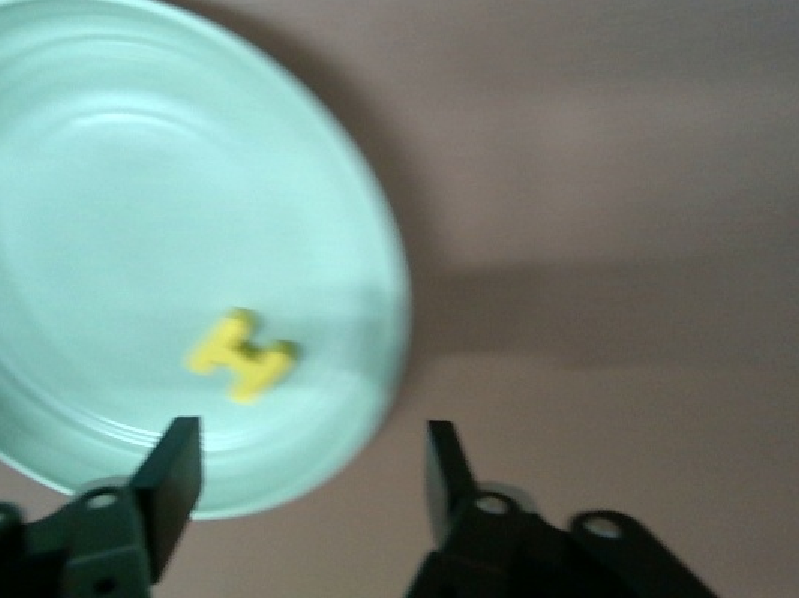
How big a vertical shift, in the gripper's frame, aims the gripper at the green plate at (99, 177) in mm? No need to be exact. Tell me briefly.
Answer: It's 82 mm up.
What's the horizontal offset of the green plate from the tool tip in this view in mm? No need to be exact. Tell me briefly.
Answer: That's 77 mm to the left.
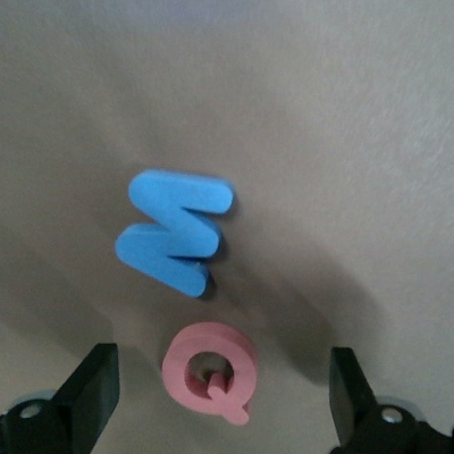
How big a vertical shift, in the gripper's frame, aims the gripper at the blue letter at (166, 250) in mm? No need to be exact. Tell me briefly.
Answer: It's 52 mm up.
What's the horizontal offset of the blue letter at (166, 250) from the tool tip in this view in mm? No need to be exact. Tell me briefly.
Answer: That's 16 mm to the left.
